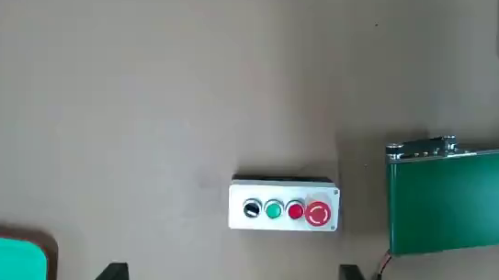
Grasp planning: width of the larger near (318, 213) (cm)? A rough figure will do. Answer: It's about 4 cm across.
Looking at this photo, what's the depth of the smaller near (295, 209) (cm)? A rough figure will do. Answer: About 54 cm from the camera.
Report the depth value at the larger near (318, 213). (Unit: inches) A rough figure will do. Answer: Roughly 21 in from the viewpoint.
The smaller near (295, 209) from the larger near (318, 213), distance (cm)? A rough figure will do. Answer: Around 3 cm, point to point.
